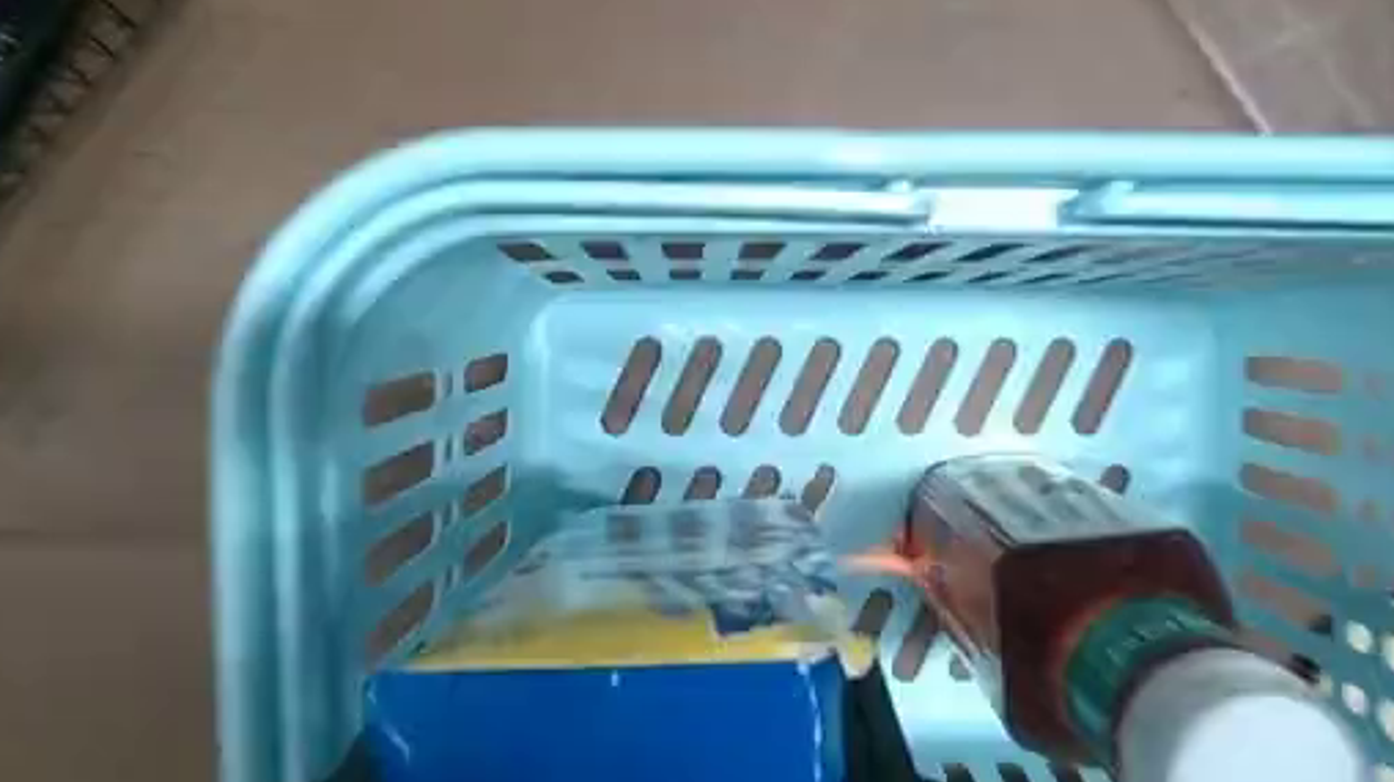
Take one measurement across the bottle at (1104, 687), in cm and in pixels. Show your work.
Real size ≈ 6.2 cm
Edges: (1029, 747), (1225, 593)
Size in pixels = √((1225 − 1029)² + (747 − 593)²) = 249 px
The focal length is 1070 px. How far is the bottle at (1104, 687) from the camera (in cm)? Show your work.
Depth = focal length × real size ÷ size in pixels = 1070 × 6.2 ÷ 249 = 26.6 cm
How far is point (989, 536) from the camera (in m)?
0.298
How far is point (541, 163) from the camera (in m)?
0.208
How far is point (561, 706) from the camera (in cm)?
11.6
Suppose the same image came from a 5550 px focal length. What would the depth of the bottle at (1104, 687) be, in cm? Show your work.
Depth = focal length × real size ÷ size in pixels = 5550 × 6.2 ÷ 249 = 138.2 cm
